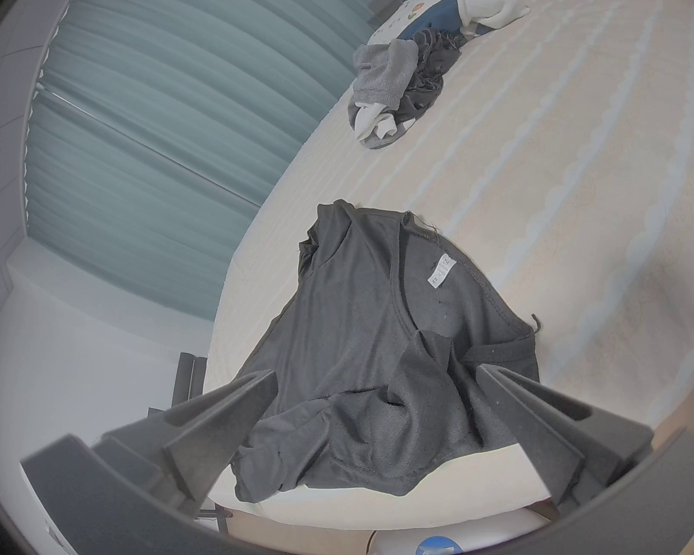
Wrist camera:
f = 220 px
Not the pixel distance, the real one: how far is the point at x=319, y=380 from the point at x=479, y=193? 28.8 cm
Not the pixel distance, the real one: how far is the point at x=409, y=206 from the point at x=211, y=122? 165.2 cm
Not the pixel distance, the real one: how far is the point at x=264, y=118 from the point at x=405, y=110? 139.2 cm
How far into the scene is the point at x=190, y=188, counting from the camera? 145.1 cm
